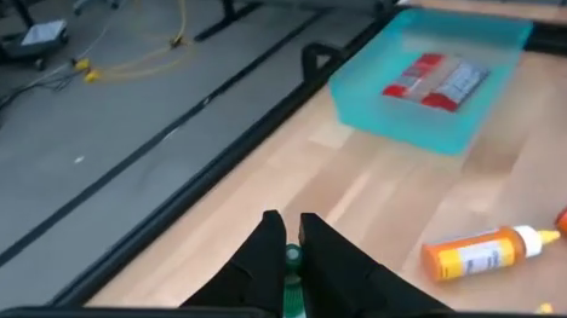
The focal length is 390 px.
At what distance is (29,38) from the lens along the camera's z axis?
9.885ft

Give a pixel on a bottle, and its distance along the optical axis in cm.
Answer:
[484,252], 35.0 cm

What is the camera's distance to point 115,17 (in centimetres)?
351.2

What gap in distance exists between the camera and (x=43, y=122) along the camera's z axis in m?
2.29

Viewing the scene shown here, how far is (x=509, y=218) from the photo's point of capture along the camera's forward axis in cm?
41.5

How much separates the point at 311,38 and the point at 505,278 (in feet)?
8.21

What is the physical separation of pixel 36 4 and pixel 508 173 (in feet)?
16.09

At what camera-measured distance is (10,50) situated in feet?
9.50

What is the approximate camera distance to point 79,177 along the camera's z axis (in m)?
1.87

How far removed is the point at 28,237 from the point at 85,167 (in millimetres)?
449

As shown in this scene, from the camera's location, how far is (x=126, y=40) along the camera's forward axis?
308.9 cm

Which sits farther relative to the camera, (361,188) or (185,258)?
(361,188)

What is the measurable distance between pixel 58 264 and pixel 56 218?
0.28m

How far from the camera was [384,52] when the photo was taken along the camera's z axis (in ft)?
2.11

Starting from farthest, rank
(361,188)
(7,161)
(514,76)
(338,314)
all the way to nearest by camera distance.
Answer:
(7,161), (514,76), (361,188), (338,314)

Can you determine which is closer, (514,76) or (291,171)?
(291,171)

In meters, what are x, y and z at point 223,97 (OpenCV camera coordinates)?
(-0.352, -0.358, 2.264)

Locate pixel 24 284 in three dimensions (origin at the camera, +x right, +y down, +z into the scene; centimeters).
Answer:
(-100.0, 48.8, 142.2)
